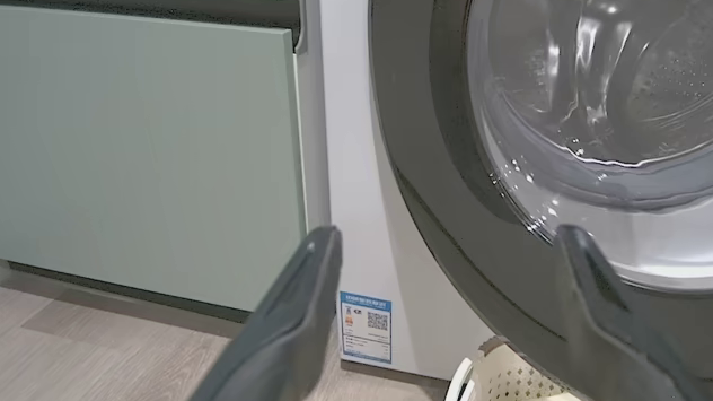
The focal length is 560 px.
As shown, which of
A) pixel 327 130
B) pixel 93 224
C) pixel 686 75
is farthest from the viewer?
pixel 93 224

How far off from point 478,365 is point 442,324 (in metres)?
0.09

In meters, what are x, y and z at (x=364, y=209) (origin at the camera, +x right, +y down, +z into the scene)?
(0.010, 0.010, 0.615)

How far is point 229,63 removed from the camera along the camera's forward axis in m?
0.58

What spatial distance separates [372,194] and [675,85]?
0.32 meters

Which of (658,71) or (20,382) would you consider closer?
(658,71)

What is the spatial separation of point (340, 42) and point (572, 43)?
0.21 m

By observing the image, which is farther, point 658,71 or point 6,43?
point 6,43

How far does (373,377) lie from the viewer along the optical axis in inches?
30.44

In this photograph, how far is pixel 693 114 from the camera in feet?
1.47

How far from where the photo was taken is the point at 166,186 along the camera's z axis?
2.336 ft

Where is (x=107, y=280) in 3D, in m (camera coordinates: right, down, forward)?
(-0.351, 0.113, 0.862)

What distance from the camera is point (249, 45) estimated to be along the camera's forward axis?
0.56m

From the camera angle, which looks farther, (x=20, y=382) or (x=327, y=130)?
(x=20, y=382)

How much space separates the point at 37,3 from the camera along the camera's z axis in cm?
66.7

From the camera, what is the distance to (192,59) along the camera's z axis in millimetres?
596

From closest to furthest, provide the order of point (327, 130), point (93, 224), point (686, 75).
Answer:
point (686, 75), point (327, 130), point (93, 224)

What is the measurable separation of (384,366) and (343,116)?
36.1 cm

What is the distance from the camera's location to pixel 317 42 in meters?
0.55

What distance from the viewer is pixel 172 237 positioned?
0.76 metres

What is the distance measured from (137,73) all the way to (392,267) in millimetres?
352

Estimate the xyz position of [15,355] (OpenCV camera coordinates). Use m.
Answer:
(-0.501, 0.228, 0.914)

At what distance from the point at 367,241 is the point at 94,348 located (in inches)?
19.92
